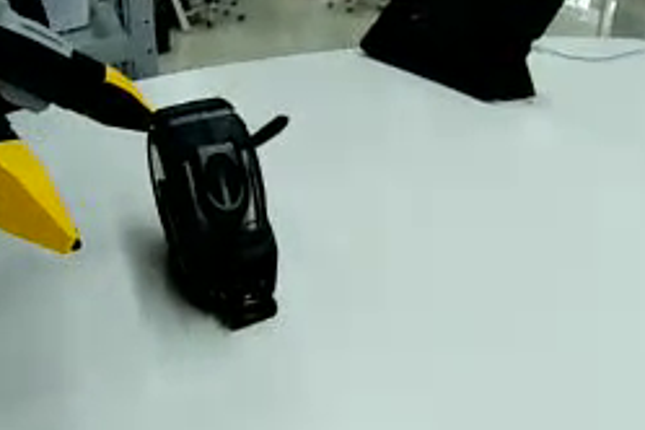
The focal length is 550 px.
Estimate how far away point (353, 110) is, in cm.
49.0
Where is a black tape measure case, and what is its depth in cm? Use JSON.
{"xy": [203, 148], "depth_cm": 23.2}
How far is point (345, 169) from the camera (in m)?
0.387
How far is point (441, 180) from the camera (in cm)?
37.6
